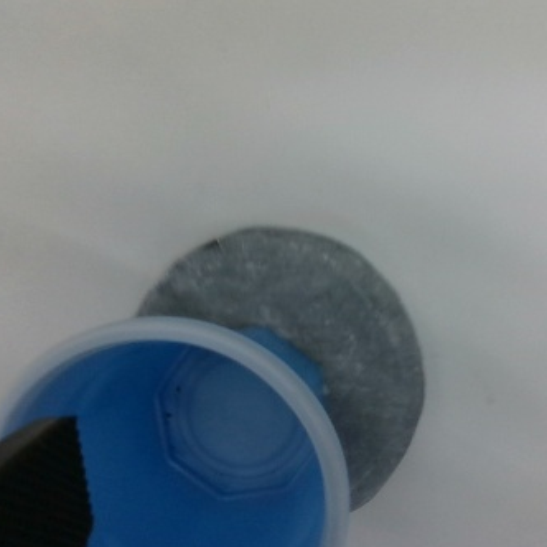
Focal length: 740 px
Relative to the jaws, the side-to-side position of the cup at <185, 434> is 0.055 m left.
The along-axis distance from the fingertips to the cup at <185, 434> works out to 0.090 m.
